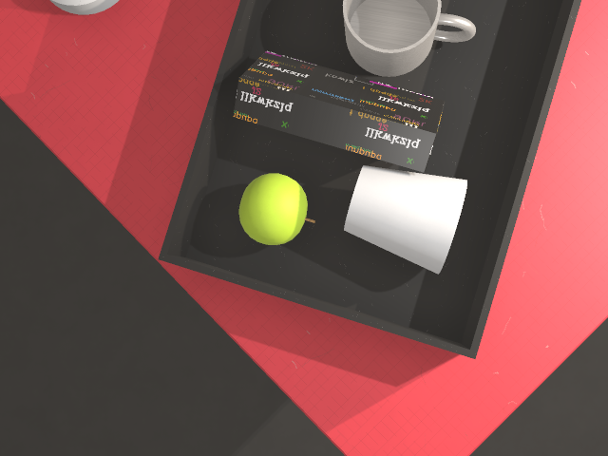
I want to know how far the box at [339, 109] is from the camera.
1: 35 cm 2: 68 cm
Answer: 2: 68 cm
I want to know how far the cup at [407, 213] is from the camera.
1: 102 cm 2: 45 cm 3: 154 cm 4: 68 cm
Answer: 4: 68 cm
I want to know how far point [205, 61] is from the camera.
1: 16 cm 2: 47 cm 3: 28 cm 4: 80 cm
Answer: 4: 80 cm
